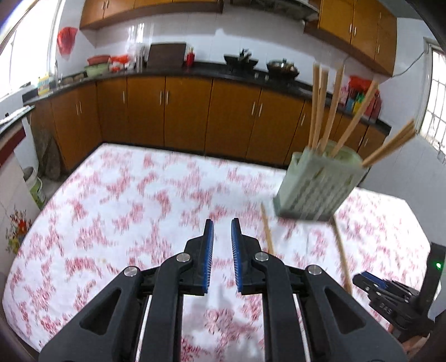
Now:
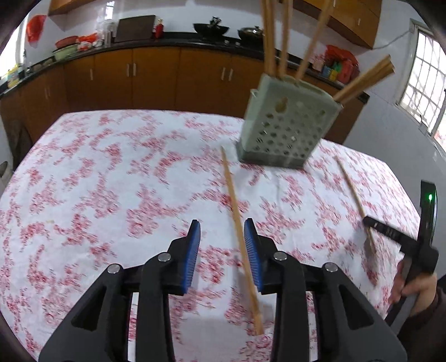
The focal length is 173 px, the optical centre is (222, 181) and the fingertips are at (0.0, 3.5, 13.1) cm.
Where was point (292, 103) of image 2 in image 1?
[327, 172]
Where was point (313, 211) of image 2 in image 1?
[334, 261]
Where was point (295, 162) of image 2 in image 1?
[323, 217]
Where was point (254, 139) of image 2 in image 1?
[291, 200]
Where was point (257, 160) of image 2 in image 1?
[292, 216]
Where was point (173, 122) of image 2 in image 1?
[217, 173]
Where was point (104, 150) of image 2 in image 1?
[153, 196]
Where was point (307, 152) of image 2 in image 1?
[334, 208]
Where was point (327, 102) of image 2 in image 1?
[356, 168]
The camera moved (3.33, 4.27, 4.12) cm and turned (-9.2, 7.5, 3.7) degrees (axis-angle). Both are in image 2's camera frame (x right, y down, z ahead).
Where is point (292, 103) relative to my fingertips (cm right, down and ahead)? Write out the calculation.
Match in image 1: (327, 172)
Lens distortion: too large to triangulate
Depth by eye ≈ 19.6 cm
Right of the camera ≈ 9.2 cm
Down from the camera ≈ -10.2 cm
Offset = (right, down, depth) - fingertips = (9.2, -10.2, 19.6) - (0.0, 3.5, 13.1) = (9.2, -13.7, 6.5) cm
Between the fingers? no
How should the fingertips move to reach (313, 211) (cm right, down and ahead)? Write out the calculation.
Match in image 1: (334, 261)
Lens distortion: too large to triangulate
Depth by eye ≈ 23.1 cm
Right of the camera ≈ 13.8 cm
Down from the camera ≈ 4.6 cm
Offset = (right, down, depth) - fingertips = (13.8, 4.6, 23.1) - (0.0, 3.5, 13.1) = (13.8, 1.1, 10.0) cm
Between the fingers? no
